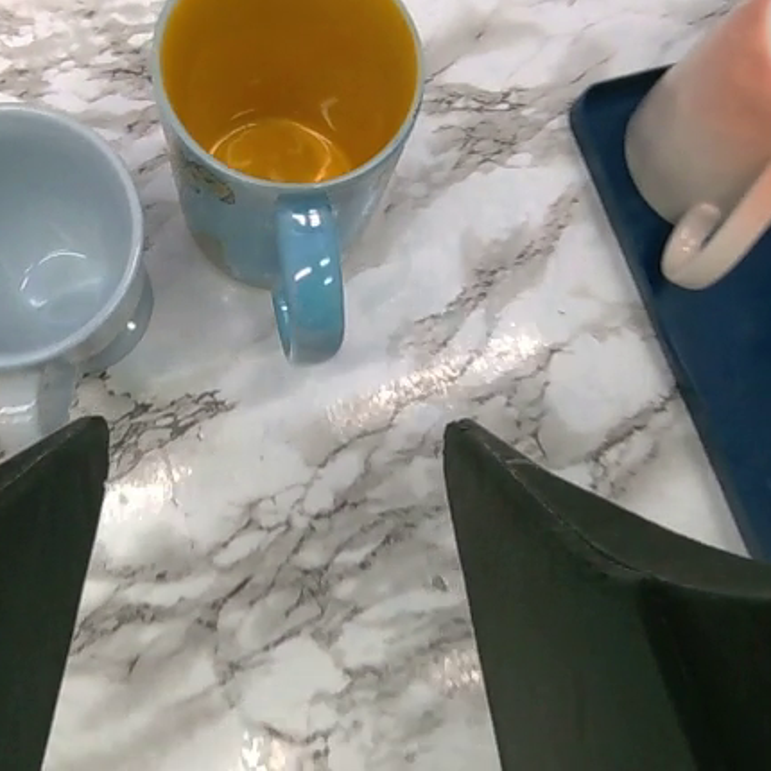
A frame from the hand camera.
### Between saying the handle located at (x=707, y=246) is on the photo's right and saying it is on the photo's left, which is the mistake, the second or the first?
the second

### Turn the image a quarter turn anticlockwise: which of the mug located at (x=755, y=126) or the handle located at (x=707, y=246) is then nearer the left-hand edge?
the mug

